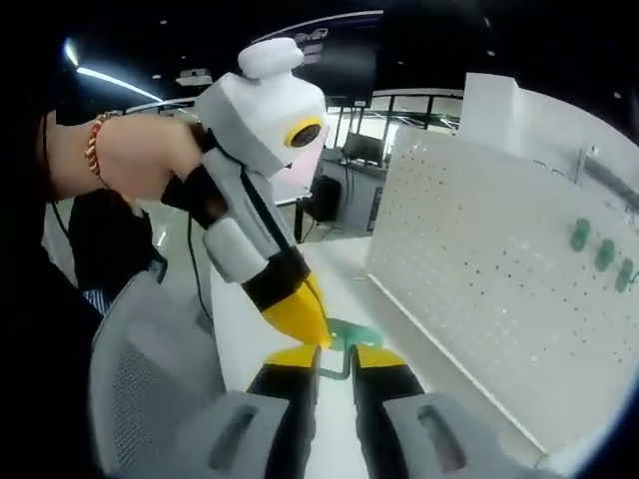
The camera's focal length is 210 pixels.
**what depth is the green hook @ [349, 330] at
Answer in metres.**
It's roughly 0.135m from the lens.

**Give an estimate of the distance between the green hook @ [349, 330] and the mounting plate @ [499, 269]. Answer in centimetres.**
Around 27.1cm.

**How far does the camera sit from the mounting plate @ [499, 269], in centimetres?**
I'd say 24.8cm.

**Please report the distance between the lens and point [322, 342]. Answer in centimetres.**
Its depth is about 12.8cm.

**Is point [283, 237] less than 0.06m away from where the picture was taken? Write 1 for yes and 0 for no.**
0

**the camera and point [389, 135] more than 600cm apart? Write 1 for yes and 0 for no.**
0

